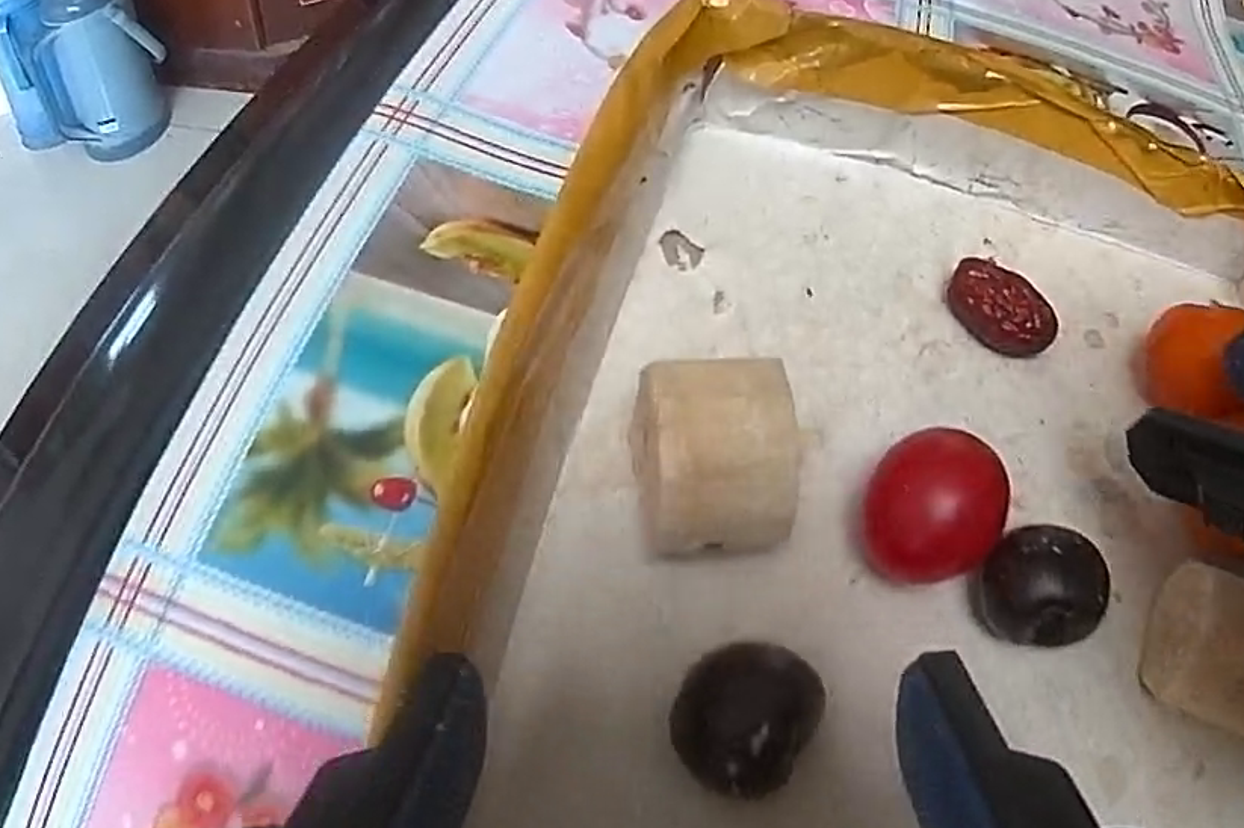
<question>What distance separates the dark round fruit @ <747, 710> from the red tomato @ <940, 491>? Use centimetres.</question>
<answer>5.6 centimetres</answer>
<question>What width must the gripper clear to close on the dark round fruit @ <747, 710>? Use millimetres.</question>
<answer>24 millimetres</answer>
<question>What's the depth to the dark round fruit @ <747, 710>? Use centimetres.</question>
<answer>15.0 centimetres</answer>
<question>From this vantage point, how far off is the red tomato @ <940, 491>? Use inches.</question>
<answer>6.8 inches</answer>
